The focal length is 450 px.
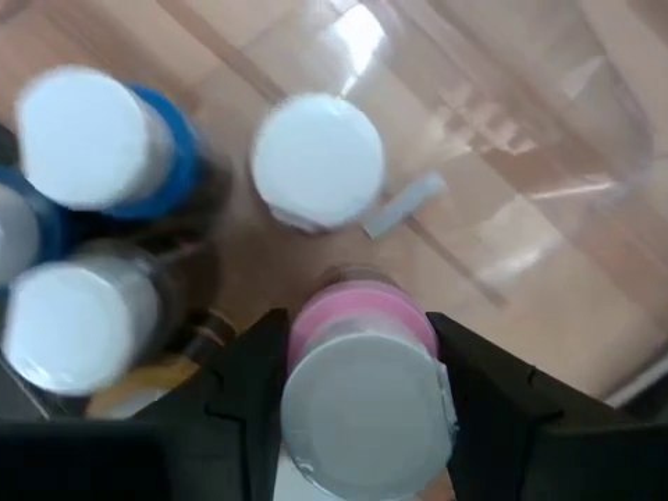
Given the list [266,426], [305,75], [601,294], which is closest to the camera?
[266,426]

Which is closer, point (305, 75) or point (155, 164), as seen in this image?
point (155, 164)

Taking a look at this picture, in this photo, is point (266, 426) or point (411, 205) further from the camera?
point (411, 205)

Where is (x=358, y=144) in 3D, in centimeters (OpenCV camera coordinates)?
(0.5, -2.1, 8.9)

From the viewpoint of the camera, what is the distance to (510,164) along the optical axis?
200mm

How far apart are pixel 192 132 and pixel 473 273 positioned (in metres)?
0.137

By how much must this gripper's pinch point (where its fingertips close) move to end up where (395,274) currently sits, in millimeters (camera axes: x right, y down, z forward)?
(22, -8, 91)

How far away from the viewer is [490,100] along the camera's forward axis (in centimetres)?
19.6

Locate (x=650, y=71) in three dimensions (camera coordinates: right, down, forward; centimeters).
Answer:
(13.7, -7.8, 20.2)

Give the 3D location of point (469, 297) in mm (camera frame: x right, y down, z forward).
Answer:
(60, 21, 204)

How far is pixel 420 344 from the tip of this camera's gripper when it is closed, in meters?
0.030

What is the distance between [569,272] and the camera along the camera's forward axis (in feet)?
0.681

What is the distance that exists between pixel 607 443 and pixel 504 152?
16.8cm

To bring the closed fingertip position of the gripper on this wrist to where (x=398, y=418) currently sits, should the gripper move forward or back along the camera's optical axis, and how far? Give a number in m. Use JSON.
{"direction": "back", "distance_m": 0.035}

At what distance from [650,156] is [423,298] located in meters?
0.119

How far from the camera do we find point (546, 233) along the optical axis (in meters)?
0.205

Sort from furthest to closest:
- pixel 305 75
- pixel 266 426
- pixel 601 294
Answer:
pixel 601 294, pixel 305 75, pixel 266 426

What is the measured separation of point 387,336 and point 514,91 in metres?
0.162

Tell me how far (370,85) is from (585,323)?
144 millimetres

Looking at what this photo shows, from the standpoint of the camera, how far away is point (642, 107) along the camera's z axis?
20.3 cm

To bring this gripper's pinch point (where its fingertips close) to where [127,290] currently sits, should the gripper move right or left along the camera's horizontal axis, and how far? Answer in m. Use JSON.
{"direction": "left", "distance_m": 0.049}

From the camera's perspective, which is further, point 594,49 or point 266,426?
point 594,49

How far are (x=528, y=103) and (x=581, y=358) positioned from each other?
0.118 m

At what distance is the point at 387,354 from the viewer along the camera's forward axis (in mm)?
74

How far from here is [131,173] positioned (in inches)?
3.44

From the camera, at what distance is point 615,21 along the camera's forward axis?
0.198m

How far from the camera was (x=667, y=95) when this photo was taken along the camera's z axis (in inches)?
8.02
